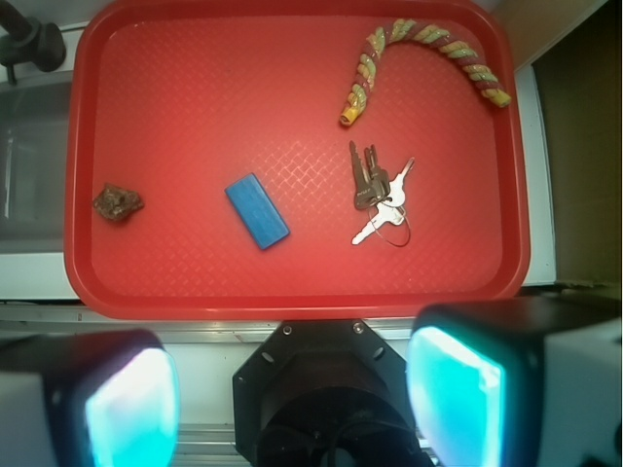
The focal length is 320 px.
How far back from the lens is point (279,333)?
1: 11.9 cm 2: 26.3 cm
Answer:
2
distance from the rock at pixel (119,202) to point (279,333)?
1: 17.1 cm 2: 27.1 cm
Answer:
1
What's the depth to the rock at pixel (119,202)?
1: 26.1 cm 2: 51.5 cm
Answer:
1
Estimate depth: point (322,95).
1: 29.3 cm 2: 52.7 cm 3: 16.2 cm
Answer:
1
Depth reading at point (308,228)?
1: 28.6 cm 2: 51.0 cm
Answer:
1
